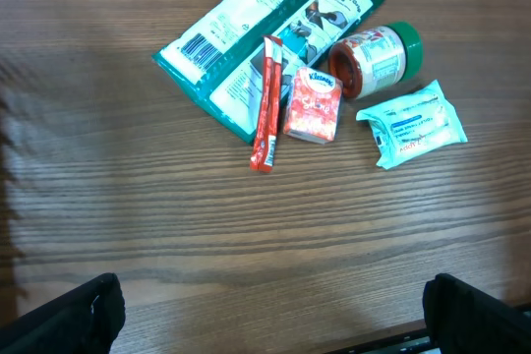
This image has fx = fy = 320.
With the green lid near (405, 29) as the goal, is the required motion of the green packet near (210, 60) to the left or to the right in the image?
right

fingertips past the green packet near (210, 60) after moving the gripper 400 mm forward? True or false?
true

